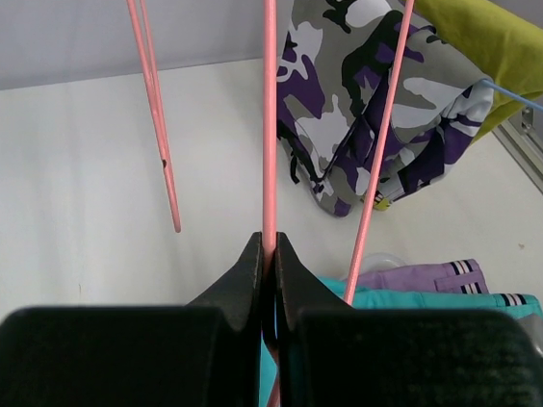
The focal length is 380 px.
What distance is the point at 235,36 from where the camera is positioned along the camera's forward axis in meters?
0.699

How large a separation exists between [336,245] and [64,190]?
16.10 inches

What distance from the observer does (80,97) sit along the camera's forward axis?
642 mm

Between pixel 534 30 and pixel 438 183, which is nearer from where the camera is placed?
pixel 534 30

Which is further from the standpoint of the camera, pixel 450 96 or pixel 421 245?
pixel 421 245

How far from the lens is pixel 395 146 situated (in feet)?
1.382

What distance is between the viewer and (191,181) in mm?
585

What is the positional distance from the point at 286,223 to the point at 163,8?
405mm

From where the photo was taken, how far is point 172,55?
27.12 inches

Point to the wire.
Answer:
(269, 107)

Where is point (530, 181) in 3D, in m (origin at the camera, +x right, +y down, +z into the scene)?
(0.470, -0.040, 0.670)

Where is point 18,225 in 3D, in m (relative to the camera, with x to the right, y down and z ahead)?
(-0.350, 0.031, 0.518)

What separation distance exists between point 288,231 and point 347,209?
0.092 metres

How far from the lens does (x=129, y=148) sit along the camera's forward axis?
601 mm

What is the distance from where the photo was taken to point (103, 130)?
0.614m

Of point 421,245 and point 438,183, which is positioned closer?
point 421,245

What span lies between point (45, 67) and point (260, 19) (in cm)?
38.3

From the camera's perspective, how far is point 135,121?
24.78 inches
